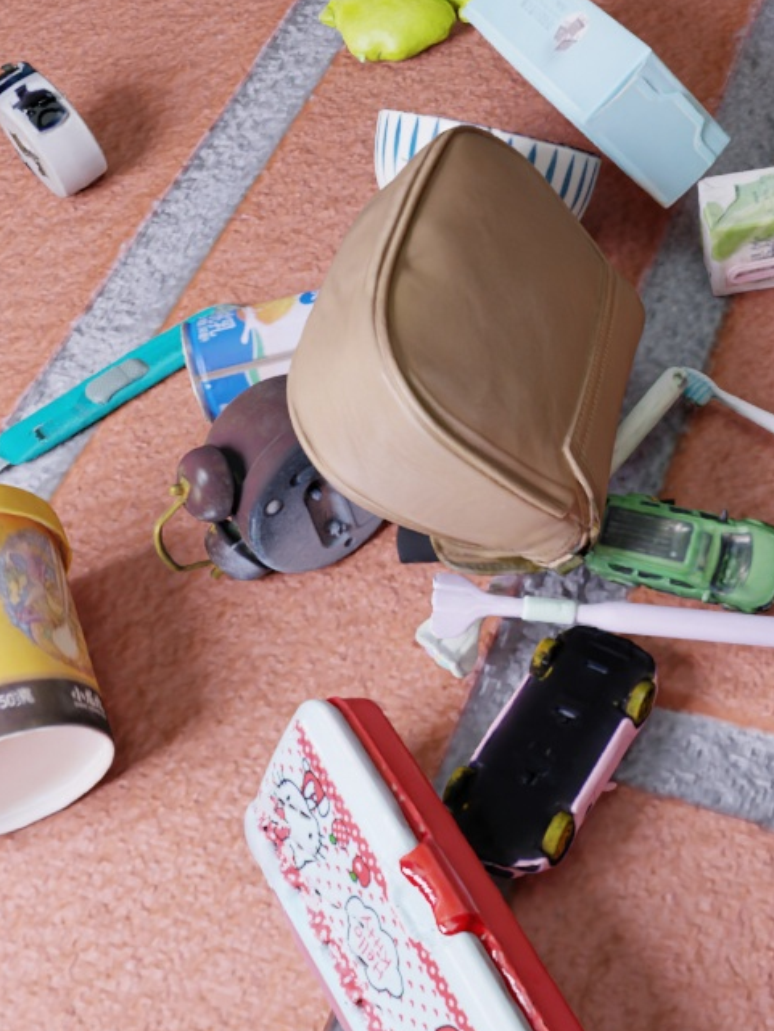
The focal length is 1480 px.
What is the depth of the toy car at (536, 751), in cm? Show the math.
Edge pixels: (627, 638), (480, 861)
Real size ≈ 11.1 cm
Apparent size = √((627 - 480)² + (861 - 638)²) = 267 px
Depth = focal length × real size / apparent size = 1480 × 11.1 / 267 = 61.5 cm
